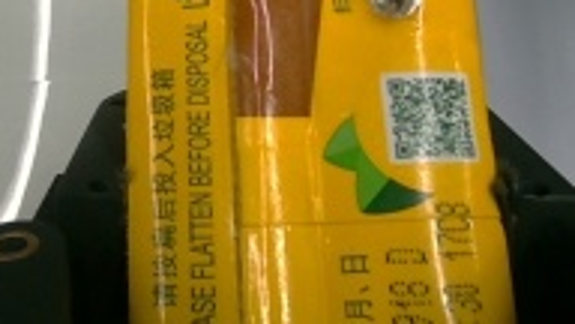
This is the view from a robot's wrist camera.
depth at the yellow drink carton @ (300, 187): 7.7 centimeters.
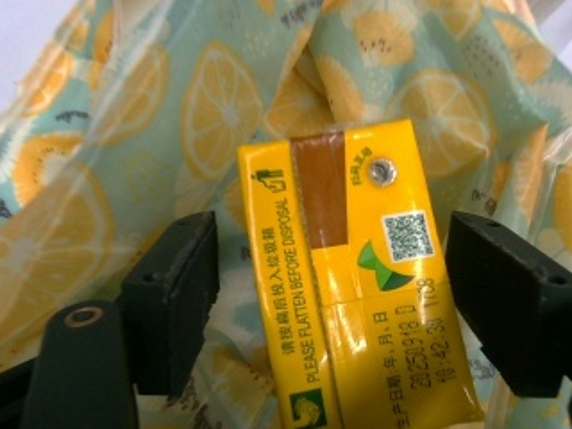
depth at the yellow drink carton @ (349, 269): 8.3 centimeters.
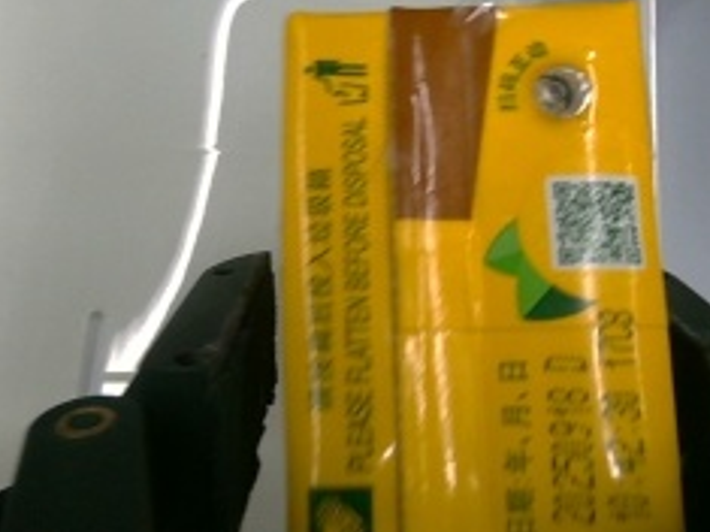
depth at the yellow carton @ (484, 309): 8.5 centimeters.
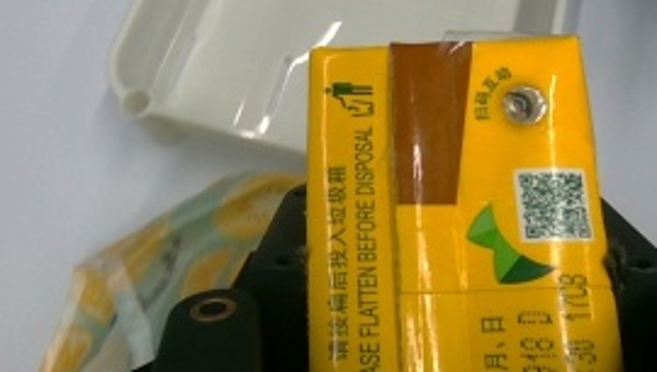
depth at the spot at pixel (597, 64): 27.7 centimeters.
